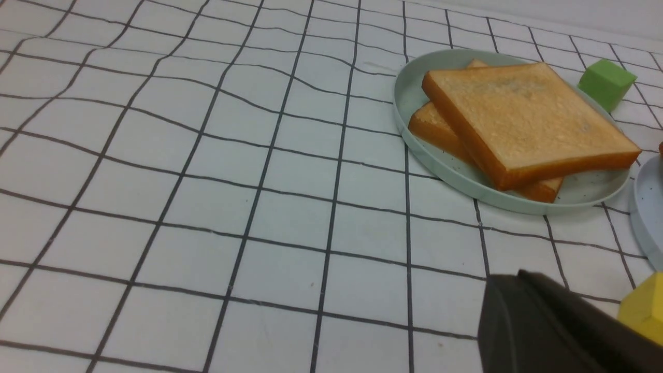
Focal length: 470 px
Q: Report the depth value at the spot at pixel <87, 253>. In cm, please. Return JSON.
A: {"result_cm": 23.6}
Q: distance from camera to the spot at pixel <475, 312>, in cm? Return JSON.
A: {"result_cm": 25.5}
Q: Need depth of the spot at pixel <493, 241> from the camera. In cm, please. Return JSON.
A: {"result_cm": 29.4}
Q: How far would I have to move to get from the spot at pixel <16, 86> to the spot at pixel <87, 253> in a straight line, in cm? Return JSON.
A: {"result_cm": 14.6}
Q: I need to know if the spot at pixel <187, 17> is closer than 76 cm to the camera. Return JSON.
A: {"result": true}
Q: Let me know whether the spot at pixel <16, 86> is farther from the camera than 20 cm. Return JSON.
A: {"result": true}
